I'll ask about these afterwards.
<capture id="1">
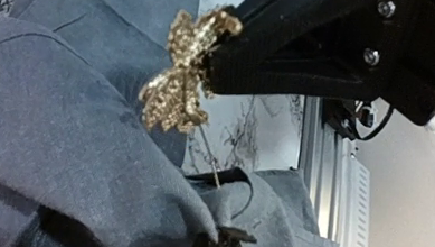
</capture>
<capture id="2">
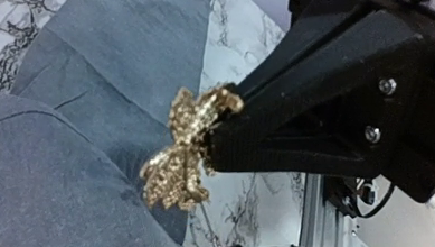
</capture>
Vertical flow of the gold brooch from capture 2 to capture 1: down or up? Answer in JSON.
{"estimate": "up"}

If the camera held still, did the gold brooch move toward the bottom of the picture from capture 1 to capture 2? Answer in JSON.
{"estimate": "yes"}

